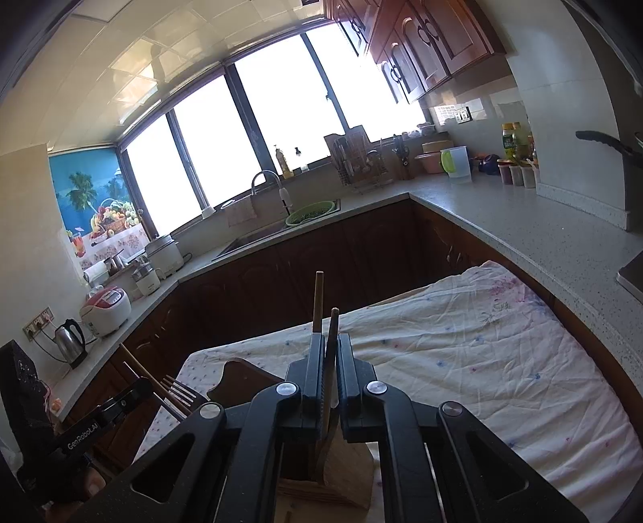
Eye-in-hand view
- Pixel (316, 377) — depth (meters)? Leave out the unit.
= 0.085
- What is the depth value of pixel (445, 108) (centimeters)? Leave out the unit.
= 123.6
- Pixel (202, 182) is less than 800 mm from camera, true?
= Nope.
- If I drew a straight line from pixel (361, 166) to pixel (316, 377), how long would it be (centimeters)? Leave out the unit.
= 146.7
